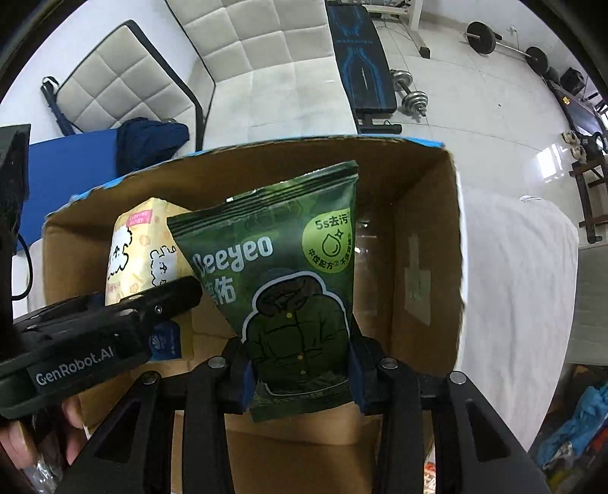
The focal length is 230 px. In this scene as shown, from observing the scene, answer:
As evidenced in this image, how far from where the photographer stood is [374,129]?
2.809 feet

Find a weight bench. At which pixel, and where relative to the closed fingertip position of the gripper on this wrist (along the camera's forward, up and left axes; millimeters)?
(361, 64), offset (690, 928, -262)

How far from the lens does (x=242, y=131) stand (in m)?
0.583

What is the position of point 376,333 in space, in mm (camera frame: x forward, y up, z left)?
(181, -67, -58)

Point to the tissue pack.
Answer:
[140, 250]

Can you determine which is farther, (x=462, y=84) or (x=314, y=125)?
(x=462, y=84)

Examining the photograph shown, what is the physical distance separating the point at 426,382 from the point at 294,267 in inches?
2.56

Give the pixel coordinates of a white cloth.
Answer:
[516, 288]

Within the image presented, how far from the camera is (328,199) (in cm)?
7.4

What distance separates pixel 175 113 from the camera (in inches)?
25.34

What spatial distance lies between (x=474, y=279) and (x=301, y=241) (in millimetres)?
170

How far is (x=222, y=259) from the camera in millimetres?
74

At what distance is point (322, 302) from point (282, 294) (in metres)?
0.015

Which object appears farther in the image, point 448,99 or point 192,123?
point 448,99

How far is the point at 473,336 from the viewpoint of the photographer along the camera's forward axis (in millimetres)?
159

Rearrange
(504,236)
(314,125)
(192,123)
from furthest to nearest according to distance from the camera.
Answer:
(192,123), (314,125), (504,236)

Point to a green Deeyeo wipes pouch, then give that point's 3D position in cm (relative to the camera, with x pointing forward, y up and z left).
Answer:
(288, 281), at (7.9, -1.0, 0.6)

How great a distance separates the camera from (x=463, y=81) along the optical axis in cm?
86.4

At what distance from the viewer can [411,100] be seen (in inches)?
32.07

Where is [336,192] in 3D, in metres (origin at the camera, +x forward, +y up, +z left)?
(0.073, 0.020, -0.010)

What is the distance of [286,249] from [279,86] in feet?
2.351
